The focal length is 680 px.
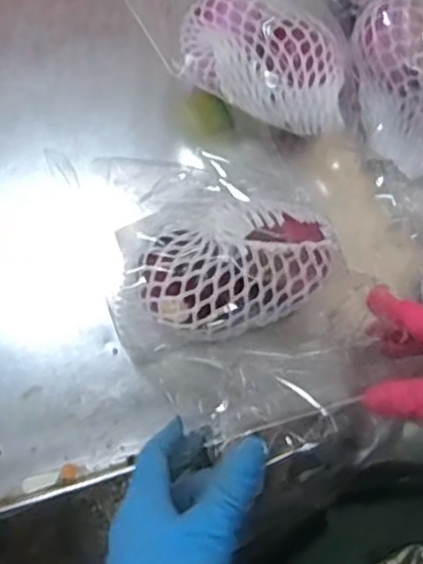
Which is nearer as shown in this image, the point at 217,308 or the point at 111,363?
the point at 217,308

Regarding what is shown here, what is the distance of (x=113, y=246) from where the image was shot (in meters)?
0.561

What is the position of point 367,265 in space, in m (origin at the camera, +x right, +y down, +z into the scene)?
(0.142, -0.017, 0.626)

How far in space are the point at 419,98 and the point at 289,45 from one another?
11.8 centimetres

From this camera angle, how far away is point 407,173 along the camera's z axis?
1.859 feet

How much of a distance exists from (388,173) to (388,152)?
0.018 meters

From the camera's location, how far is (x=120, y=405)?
54.5cm

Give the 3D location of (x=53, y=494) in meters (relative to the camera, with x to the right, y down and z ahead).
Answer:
(-0.117, 0.153, 0.531)

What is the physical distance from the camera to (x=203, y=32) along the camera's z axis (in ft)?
1.771

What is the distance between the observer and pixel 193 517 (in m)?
0.367

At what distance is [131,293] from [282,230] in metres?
0.128

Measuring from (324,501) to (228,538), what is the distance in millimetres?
138

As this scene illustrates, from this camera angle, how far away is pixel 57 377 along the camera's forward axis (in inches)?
21.56

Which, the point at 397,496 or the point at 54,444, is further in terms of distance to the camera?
the point at 54,444

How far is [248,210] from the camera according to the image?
49.2 cm

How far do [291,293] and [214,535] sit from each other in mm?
191

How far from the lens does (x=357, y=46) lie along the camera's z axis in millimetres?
561

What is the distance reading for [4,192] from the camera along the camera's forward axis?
57.9 cm

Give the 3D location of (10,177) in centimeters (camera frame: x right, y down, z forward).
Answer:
(-17.6, -9.2, 58.1)

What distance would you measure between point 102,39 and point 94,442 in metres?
0.355
